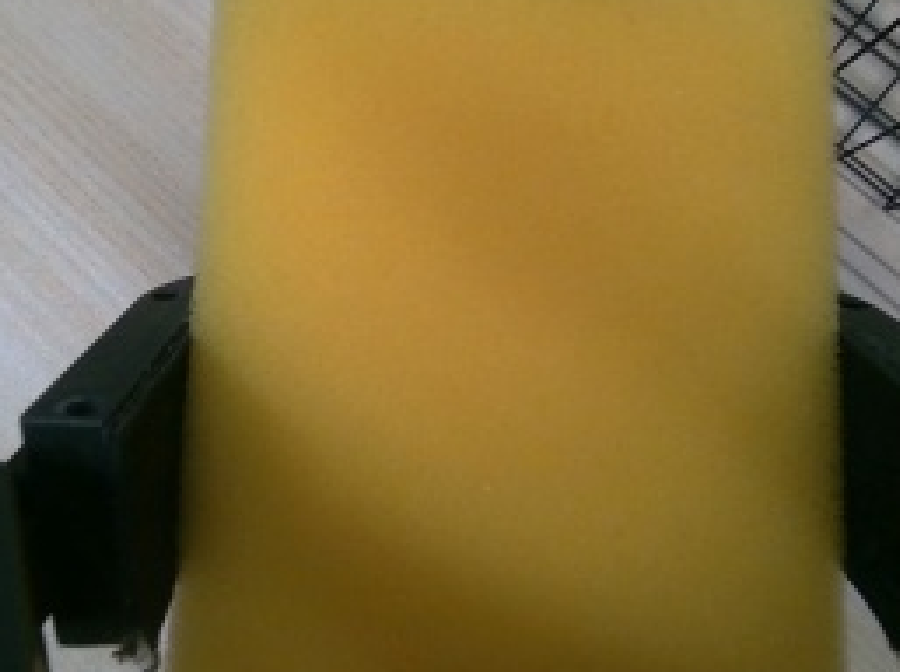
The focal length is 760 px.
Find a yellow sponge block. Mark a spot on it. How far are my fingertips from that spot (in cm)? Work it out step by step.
Where the fingertips would meet: at (479, 306), depth ≈ 11.2 cm
Yellow sponge block: at (520, 316), depth ≈ 7.5 cm
Ahead = object depth - fingertip depth = 7.5 - 11.2 = -3.7 cm
Right of the fingertips ≈ 0.1 cm
Down from the fingertips ≈ -0.1 cm
Straight-line distance = √(ahead² + right² + down²) = √((-3.7)² + 0.1² + (-0.1)²) = 3.7 cm
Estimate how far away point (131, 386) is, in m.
0.068
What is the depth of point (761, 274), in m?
0.076
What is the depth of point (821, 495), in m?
0.076
